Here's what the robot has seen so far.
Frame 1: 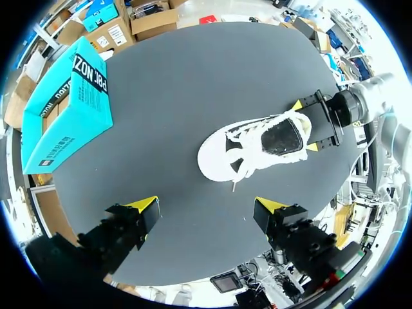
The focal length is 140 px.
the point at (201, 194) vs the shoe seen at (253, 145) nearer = The shoe seen at (253, 145)
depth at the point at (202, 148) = 24.1cm
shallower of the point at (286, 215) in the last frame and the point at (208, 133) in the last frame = The point at (286, 215) in the last frame
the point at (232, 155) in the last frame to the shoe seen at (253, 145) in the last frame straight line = 3.7cm
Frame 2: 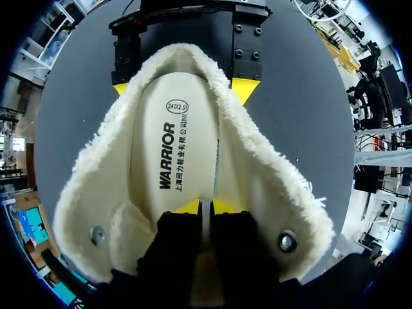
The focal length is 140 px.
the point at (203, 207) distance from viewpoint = 10.5cm
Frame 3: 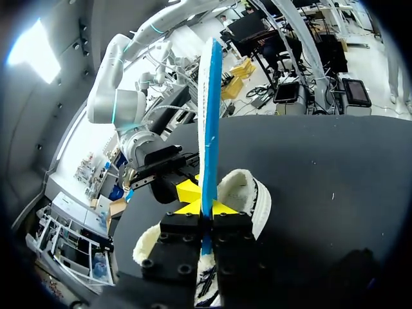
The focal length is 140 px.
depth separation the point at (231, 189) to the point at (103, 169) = 341.6cm
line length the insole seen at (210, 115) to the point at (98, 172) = 506.5cm
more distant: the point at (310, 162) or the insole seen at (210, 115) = The point at (310, 162)
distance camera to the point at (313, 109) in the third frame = 81.3cm
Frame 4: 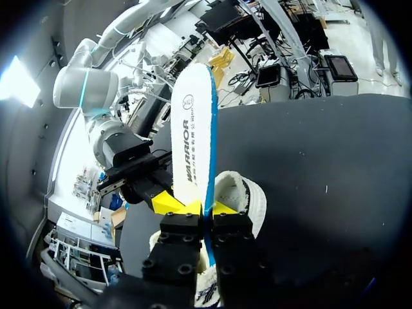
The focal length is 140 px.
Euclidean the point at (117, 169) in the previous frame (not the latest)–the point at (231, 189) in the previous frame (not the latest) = 454.0cm
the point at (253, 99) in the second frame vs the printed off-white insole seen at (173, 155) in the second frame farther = The point at (253, 99) in the second frame
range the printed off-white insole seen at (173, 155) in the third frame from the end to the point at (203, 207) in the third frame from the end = 4.9cm
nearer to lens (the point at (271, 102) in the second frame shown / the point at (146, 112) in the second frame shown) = The point at (146, 112) in the second frame shown
